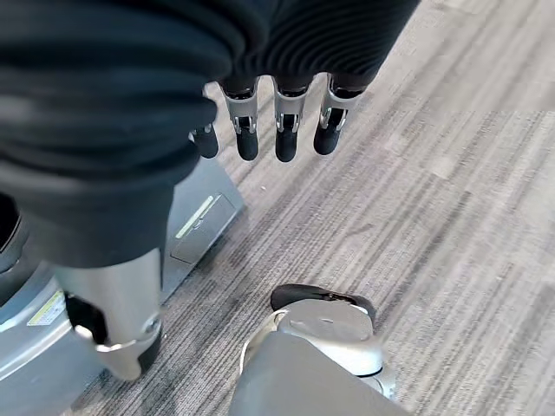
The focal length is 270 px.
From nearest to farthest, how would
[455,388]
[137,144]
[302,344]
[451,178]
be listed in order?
[137,144] < [302,344] < [455,388] < [451,178]

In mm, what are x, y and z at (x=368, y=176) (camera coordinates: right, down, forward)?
(217, -93, 564)

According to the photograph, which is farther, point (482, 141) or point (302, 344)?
point (482, 141)

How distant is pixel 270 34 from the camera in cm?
7.2

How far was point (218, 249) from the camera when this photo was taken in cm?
56.1

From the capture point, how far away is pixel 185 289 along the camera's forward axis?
0.54 m

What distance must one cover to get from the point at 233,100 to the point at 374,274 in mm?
450

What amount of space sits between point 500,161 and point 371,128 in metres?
0.25

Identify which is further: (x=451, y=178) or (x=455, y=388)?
(x=451, y=178)

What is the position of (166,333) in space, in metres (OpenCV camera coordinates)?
(-0.184, 0.215, 0.526)

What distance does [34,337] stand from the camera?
31.5 cm

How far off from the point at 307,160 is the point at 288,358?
484 millimetres

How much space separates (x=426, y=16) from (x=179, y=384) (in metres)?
1.00

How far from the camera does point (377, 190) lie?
0.55 m

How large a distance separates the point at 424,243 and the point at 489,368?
21.9 cm

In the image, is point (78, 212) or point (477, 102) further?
point (477, 102)

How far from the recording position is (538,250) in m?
0.48

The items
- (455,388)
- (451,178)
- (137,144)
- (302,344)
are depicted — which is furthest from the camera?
(451,178)

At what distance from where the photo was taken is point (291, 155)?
199 mm

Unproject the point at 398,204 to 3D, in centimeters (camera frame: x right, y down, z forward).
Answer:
(26.5, -3.2, 53.5)

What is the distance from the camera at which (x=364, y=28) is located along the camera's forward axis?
0.07 metres

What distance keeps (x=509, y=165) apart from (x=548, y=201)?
91 millimetres

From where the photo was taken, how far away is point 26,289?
1.004 feet
